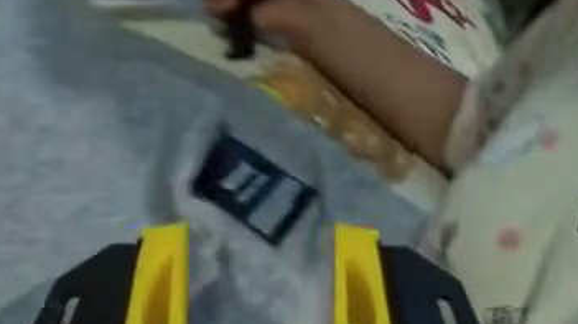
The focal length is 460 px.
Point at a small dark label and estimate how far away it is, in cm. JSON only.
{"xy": [236, 178], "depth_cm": 36.6}
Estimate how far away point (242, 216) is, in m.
0.348
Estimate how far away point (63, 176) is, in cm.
33.0
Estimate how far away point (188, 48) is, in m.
0.471
